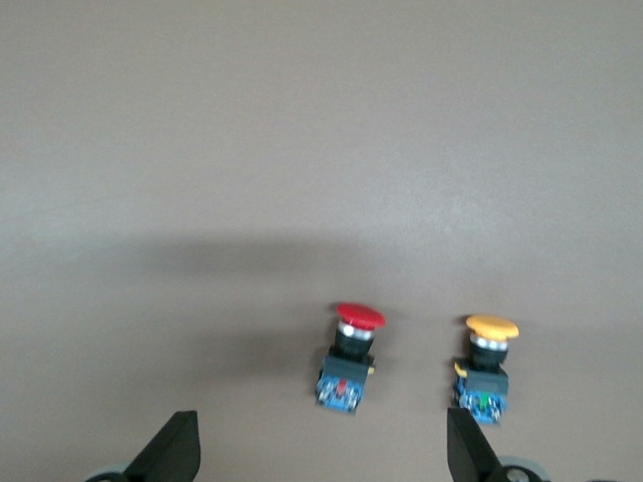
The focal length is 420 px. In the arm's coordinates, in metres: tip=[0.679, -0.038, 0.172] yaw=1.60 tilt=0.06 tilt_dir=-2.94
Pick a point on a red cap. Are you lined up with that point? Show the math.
Red cap: pixel (359, 316)
Going straight down, the gripper lands at: (336, 333)
Error right in the picture ≈ 0.016 m
Error up in the picture ≈ 0.014 m
Picture right, in the arm's axes = (cos(yaw), sin(yaw)) = (cos(1.60), sin(1.60)) = (-0.029, 1.000)
Picture up, in the arm's axes = (-sin(yaw), cos(yaw)) = (-1.000, -0.029)
Move = error right × picture right + error up × picture up = 0.016 × (-0.029, 1.000) + 0.014 × (-1.000, -0.029) = (-0.014, 0.016) m
Target = tip + move = (0.679, -0.038) + (-0.014, 0.016) = (0.665, -0.022) m
Distance to move = √((-0.014)² + 0.016²) = 0.021 m
Lined up (within 0.02 m)? 0.021 ≥ 0.02, so no
